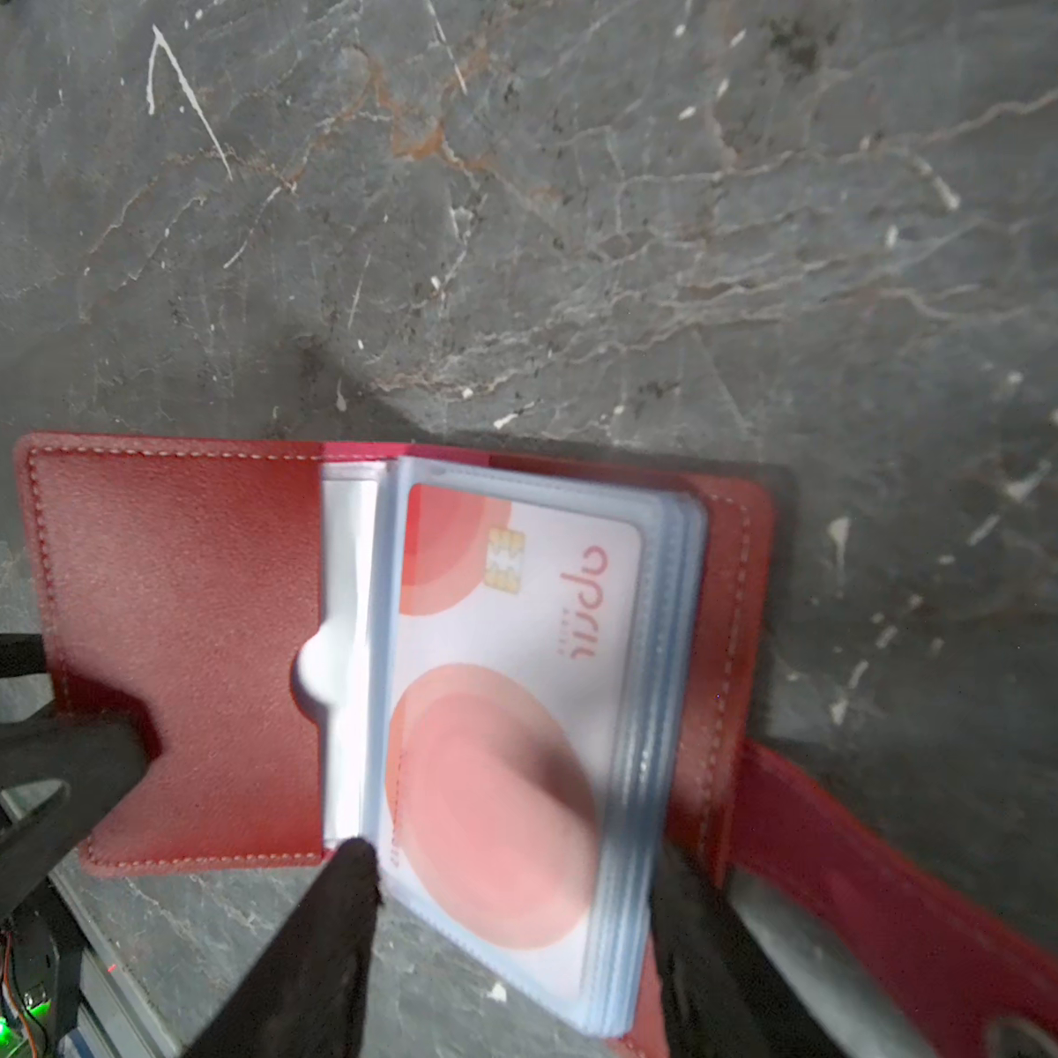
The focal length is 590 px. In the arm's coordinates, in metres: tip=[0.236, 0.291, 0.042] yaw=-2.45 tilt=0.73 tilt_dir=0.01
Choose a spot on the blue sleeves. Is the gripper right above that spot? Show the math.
Blue sleeves: pixel (676, 642)
Spot straight below the gripper: (562, 821)
Offset right in the image ≈ 0.020 m
Offset up in the image ≈ 0.032 m
Image right, in the arm's axes = (cos(yaw), sin(yaw)) = (cos(-2.45), sin(-2.45)) = (-0.770, -0.638)
Image up, in the arm's axes = (-sin(yaw), cos(yaw)) = (0.638, -0.770)
Move = offset right × image right + offset up × image up = 0.020 × (-0.770, -0.638) + 0.032 × (0.638, -0.770) = (0.005, -0.037) m
Goal = tip + move = (0.236, 0.291) + (0.005, -0.037) = (0.241, 0.254) m
Length of the move = √(0.005² + (-0.037)²) = 0.037 m
Lined up (within 0.02 m)? 0.037 ≥ 0.02, so no
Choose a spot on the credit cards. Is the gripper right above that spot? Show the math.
Credit cards: pixel (510, 697)
Spot straight below the gripper: (562, 821)
Offset right in the image ≈ -0.011 m
Offset up in the image ≈ 0.020 m
Image right, in the arm's axes = (cos(yaw), sin(yaw)) = (cos(-2.45), sin(-2.45)) = (-0.770, -0.638)
Image up, in the arm's axes = (-sin(yaw), cos(yaw)) = (0.638, -0.770)
Move = offset right × image right + offset up × image up = -0.011 × (-0.770, -0.638) + 0.020 × (0.638, -0.770) = (0.021, -0.008) m
Goal = tip + move = (0.236, 0.291) + (0.021, -0.008) = (0.257, 0.283) m
Length of the move = √(0.021² + (-0.008)²) = 0.022 m
Lined up (within 0.02 m)? 0.022 ≥ 0.02, so no
